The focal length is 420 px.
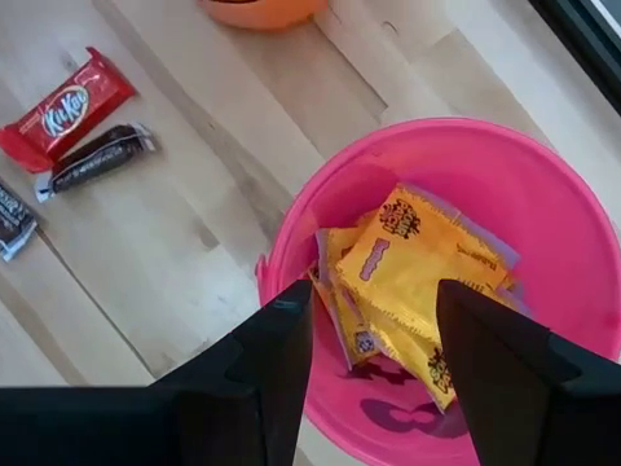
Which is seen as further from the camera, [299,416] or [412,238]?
[412,238]

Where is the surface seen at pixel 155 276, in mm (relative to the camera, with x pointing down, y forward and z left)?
(28, 284, 100)

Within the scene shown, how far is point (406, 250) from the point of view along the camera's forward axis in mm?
224

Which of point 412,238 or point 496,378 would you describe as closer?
point 496,378

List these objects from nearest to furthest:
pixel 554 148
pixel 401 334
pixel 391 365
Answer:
pixel 401 334 → pixel 391 365 → pixel 554 148

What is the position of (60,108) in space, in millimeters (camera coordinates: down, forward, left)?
(-79, 280, 158)

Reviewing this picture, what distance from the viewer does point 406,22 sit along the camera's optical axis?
11.21 inches

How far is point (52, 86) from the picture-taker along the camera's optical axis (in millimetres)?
290

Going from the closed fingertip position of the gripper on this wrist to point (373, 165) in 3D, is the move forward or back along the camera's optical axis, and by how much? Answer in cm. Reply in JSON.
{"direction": "forward", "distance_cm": 9.0}

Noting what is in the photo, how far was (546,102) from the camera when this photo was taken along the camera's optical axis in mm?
280

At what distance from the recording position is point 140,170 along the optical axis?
0.940ft

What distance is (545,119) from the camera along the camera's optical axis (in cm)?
27.9

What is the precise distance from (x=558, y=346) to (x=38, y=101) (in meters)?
0.330

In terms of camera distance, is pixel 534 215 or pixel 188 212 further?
pixel 188 212

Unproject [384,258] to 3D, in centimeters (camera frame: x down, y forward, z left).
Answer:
(1.3, 22.3, -4.0)

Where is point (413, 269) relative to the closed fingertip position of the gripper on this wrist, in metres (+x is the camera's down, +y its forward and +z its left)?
(0.002, 0.113, -0.035)

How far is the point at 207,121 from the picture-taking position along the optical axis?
0.940ft

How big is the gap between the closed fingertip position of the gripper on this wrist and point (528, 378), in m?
0.047

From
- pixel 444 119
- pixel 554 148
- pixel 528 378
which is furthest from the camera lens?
pixel 554 148

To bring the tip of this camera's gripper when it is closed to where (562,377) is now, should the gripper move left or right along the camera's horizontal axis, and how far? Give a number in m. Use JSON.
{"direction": "right", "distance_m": 0.017}

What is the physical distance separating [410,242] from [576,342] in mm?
91

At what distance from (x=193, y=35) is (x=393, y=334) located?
0.233 metres

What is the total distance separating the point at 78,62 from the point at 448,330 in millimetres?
300

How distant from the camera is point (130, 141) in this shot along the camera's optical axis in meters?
0.270

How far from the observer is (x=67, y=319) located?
284mm

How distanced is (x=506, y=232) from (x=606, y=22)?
0.584 ft

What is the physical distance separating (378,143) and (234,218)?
0.140 meters
